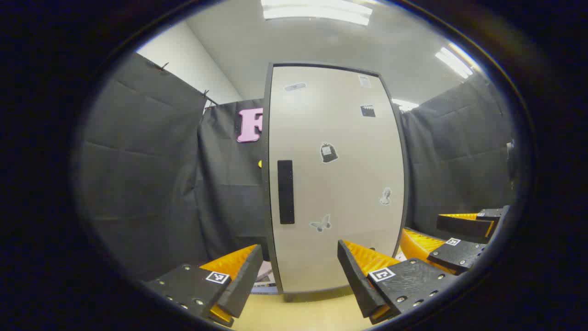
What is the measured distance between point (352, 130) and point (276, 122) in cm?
19.3

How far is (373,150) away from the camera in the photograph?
0.342 meters

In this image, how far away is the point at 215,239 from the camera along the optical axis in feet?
3.218

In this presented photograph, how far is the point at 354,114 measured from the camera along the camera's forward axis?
35.0cm

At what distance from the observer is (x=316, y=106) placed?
34.7 cm

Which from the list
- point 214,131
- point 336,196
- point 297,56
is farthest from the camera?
point 297,56

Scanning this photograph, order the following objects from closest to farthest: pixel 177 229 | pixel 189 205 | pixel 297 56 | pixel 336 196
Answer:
1. pixel 336 196
2. pixel 177 229
3. pixel 189 205
4. pixel 297 56

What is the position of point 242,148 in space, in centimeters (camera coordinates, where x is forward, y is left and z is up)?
(113.4, 42.2, 16.7)

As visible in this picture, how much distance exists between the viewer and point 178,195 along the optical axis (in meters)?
0.816

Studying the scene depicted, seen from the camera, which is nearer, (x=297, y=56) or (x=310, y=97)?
(x=310, y=97)

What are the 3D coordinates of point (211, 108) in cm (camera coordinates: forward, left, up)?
(120.9, 84.0, 66.1)

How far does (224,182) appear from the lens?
3.535 ft

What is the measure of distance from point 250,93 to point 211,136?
6.315ft

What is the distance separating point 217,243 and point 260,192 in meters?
0.680

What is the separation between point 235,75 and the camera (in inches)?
74.29

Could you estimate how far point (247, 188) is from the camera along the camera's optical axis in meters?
1.077

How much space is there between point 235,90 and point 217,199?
2353 mm

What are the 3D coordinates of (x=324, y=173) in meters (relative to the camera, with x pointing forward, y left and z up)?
(0.331, -0.069, -0.019)

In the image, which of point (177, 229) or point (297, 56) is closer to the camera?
point (177, 229)

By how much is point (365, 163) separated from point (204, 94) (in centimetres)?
165.1

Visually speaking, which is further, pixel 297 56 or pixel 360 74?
pixel 297 56

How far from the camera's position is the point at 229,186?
3.520 feet

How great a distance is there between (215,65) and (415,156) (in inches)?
110.26
